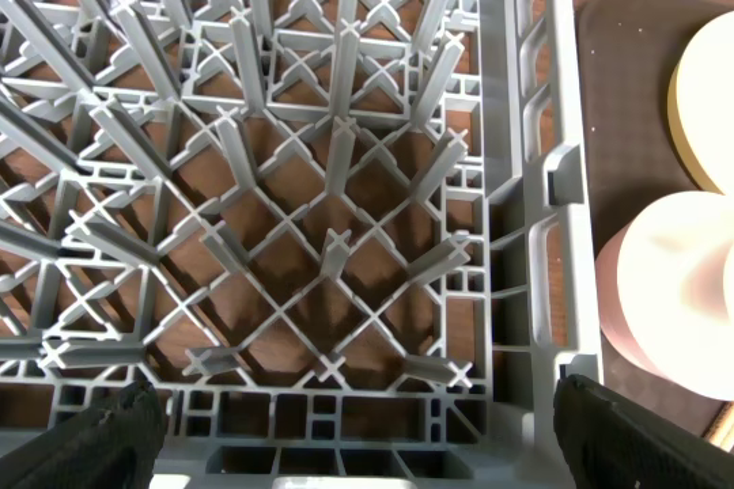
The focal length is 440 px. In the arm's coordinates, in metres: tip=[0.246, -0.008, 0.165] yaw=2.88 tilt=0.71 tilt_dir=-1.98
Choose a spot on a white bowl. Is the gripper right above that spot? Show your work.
White bowl: pixel (677, 299)
Spot straight below the gripper: (315, 373)
Error right in the image ≈ 0.182 m
Error up in the image ≈ 0.038 m
Image right, in the arm's axes = (cos(yaw), sin(yaw)) = (cos(2.88), sin(2.88)) = (-0.966, 0.259)
Image up, in the arm's axes = (-sin(yaw), cos(yaw)) = (-0.259, -0.966)
Move = error right × image right + error up × image up = 0.182 × (-0.966, 0.259) + 0.038 × (-0.259, -0.966) = (-0.186, 0.010) m
New position = tip + move = (0.246, -0.008) + (-0.186, 0.010) = (0.060, 0.002) m
Distance to move = √((-0.186)² + 0.010²) = 0.186 m
Lined up (within 0.02 m)? 0.186 ≥ 0.02, so no
